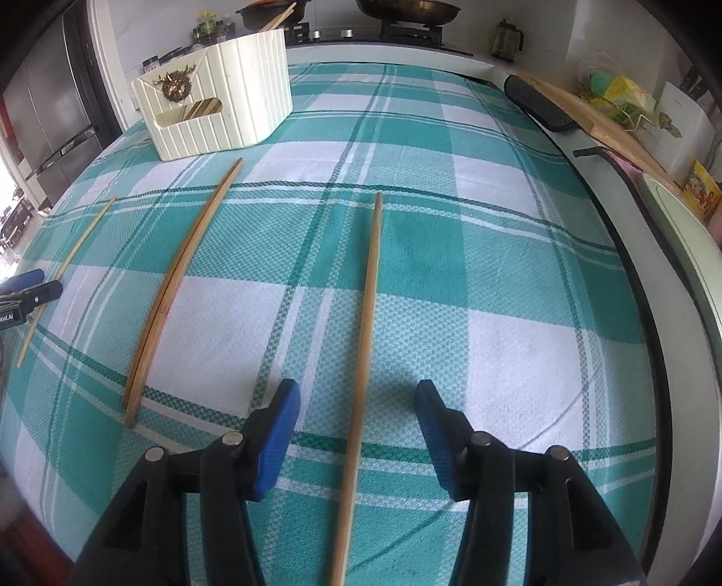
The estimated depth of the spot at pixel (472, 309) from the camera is 143 millimetres.
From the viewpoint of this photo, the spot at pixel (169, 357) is 130 millimetres away.
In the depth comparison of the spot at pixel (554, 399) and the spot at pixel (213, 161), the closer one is the spot at pixel (554, 399).
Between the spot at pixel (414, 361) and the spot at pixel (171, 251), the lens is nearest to the spot at pixel (414, 361).
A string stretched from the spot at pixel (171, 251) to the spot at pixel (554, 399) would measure 266 millimetres.
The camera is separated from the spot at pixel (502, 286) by 150 millimetres.
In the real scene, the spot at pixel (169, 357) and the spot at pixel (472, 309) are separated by 172 millimetres, point to point.
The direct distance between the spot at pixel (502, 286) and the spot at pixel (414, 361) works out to 75 millimetres.
